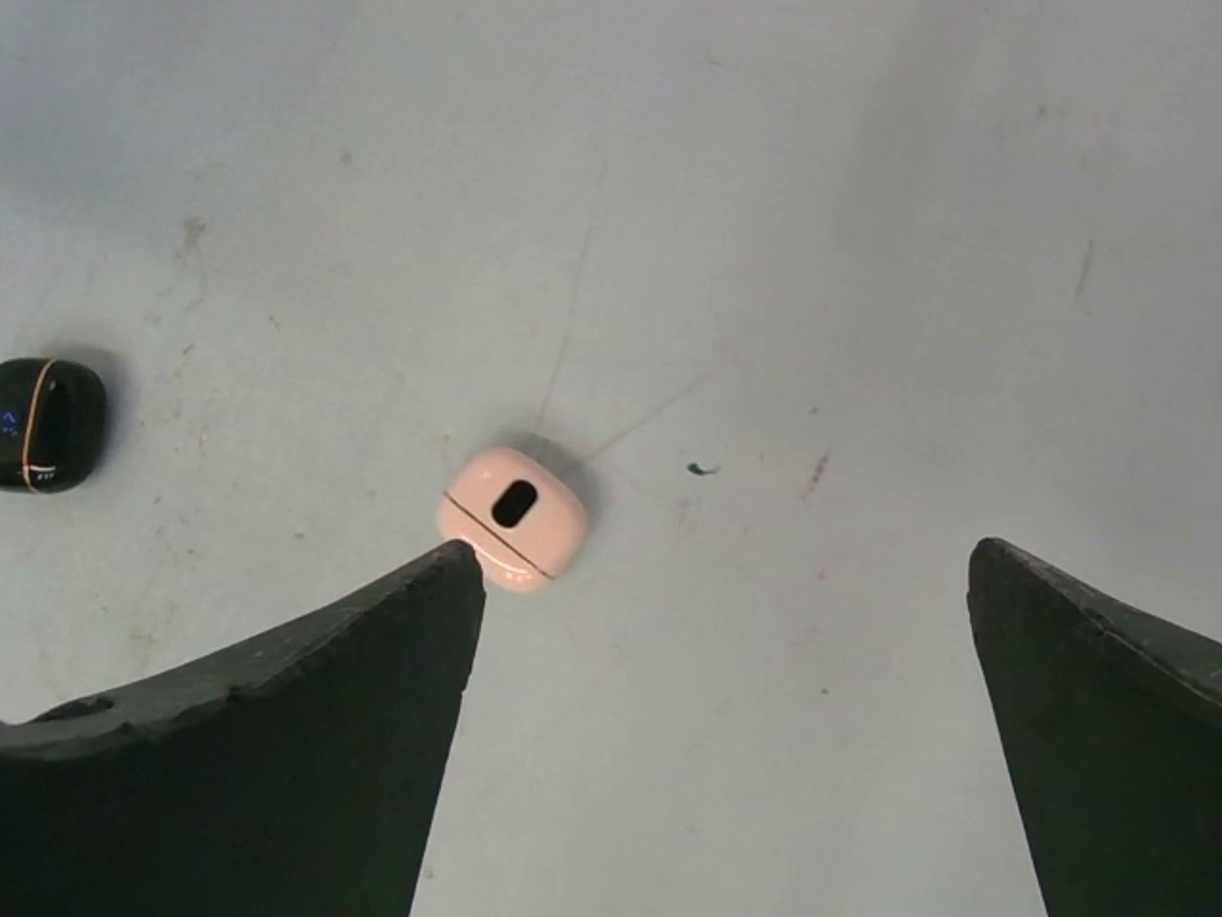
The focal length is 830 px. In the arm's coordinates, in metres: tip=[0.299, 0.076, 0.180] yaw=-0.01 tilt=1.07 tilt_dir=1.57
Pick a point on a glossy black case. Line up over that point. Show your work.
Glossy black case: pixel (35, 440)
Going straight down, the gripper lands at: (733, 586)
Error right in the image ≈ -0.266 m
Error up in the image ≈ 0.055 m
Image right, in the arm's axes = (cos(yaw), sin(yaw)) = (cos(-0.01), sin(-0.01)) = (1.000, -0.010)
Image up, in the arm's axes = (-sin(yaw), cos(yaw)) = (0.010, 1.000)
Move = error right × image right + error up × image up = -0.266 × (1.000, -0.010) + 0.055 × (0.010, 1.000) = (-0.265, 0.058) m
Goal = tip + move = (0.299, 0.076) + (-0.265, 0.058) = (0.034, 0.134) m
Distance to move = √((-0.265)² + 0.058²) = 0.271 m
Already lined up (within 0.02 m)? 0.271 ≥ 0.02, so no
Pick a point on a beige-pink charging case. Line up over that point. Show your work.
Beige-pink charging case: pixel (512, 511)
Going straight down, the gripper lands at: (733, 586)
Error right in the image ≈ -0.081 m
Error up in the image ≈ 0.027 m
Image right, in the arm's axes = (cos(yaw), sin(yaw)) = (cos(-0.01), sin(-0.01)) = (1.000, -0.010)
Image up, in the arm's axes = (-sin(yaw), cos(yaw)) = (0.010, 1.000)
Move = error right × image right + error up × image up = -0.081 × (1.000, -0.010) + 0.027 × (0.010, 1.000) = (-0.081, 0.028) m
Goal = tip + move = (0.299, 0.076) + (-0.081, 0.028) = (0.218, 0.104) m
Distance to move = √((-0.081)² + 0.028²) = 0.086 m
Already lined up (within 0.02 m)? 0.086 ≥ 0.02, so no
